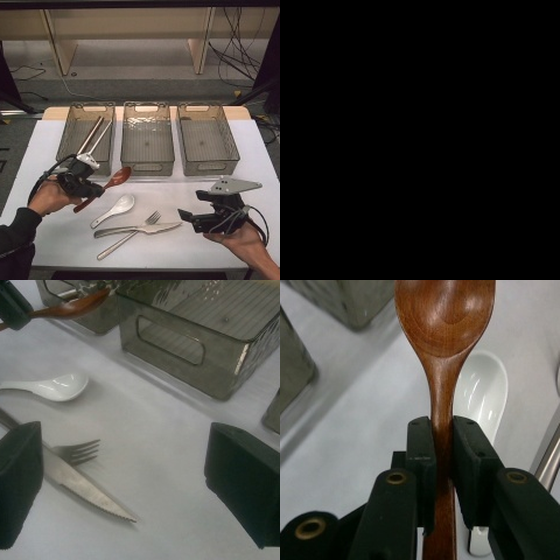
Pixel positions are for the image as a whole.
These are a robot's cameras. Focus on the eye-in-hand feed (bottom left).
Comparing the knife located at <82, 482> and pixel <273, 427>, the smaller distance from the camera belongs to the knife located at <82, 482>.
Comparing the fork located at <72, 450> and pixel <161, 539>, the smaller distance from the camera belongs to pixel <161, 539>.
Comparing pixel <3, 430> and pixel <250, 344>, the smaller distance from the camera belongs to pixel <250, 344>.
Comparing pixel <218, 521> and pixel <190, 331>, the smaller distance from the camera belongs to pixel <218, 521>.
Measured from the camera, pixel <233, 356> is 23 cm away.
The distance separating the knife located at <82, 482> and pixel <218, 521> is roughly 11 cm.
